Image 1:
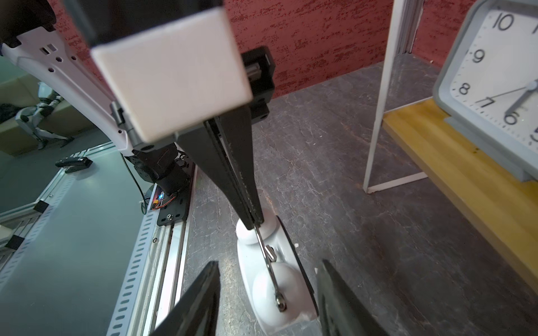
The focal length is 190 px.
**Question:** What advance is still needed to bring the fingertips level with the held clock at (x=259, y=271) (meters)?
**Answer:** 0.030 metres.

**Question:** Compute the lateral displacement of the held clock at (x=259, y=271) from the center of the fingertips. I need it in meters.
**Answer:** Left: 0.006 metres.

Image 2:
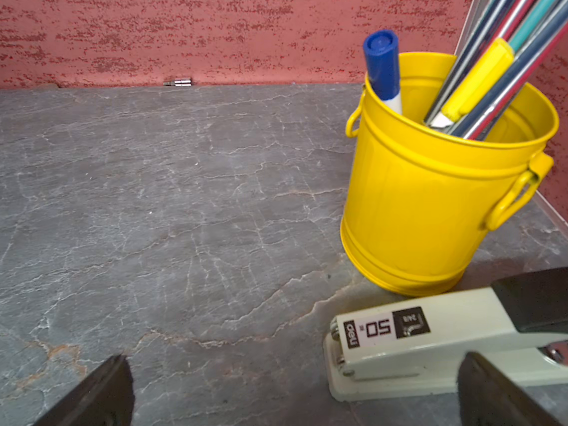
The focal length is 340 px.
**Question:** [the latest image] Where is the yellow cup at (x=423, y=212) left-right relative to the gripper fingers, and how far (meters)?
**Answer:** Right: 0.070 metres.

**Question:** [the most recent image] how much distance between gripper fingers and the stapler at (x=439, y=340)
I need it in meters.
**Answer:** 0.097 metres.

